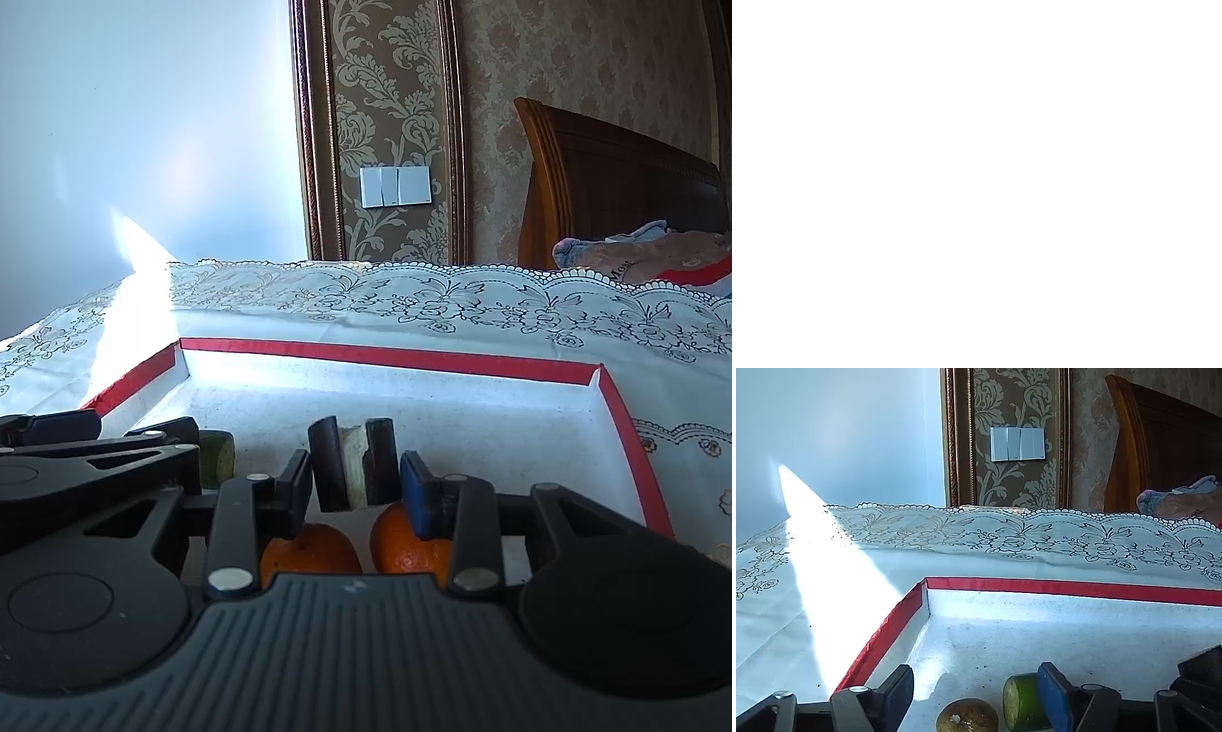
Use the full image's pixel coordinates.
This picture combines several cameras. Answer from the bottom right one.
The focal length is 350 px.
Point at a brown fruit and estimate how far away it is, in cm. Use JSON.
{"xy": [966, 723], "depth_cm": 15.9}
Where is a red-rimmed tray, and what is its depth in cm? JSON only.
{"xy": [1096, 587], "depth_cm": 26.1}
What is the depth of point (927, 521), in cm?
52.9
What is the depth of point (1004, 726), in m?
0.182
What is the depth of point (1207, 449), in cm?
132.2
